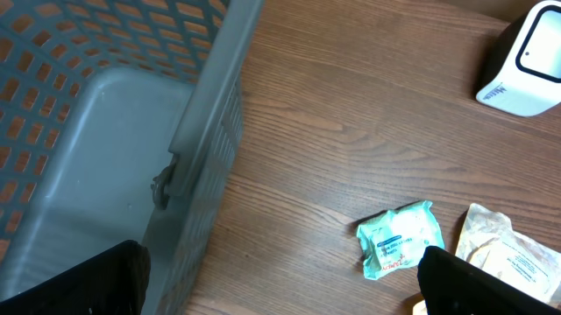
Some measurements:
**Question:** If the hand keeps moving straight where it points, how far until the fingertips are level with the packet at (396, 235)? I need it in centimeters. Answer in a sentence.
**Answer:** Ignoring sideways offset, the packet at (396, 235) is ahead of the fingertips along the approach axis by 21.4 centimeters.

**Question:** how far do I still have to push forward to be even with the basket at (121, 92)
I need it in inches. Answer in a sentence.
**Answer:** Depth-wise, along the approach, the basket at (121, 92) lies in front of the fingers by 13.0 inches.

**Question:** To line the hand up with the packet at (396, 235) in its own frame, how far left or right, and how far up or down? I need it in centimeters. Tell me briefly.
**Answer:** Move 14.9 centimeters right and 17.8 centimeters down.

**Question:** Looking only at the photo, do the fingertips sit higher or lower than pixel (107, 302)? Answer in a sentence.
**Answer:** In the photo, the fingertips appear higher than pixel (107, 302).

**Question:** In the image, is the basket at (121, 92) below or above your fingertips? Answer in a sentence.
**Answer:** The basket at (121, 92) appears above the fingertips in the image.

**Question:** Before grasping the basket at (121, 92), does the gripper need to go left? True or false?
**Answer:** True.

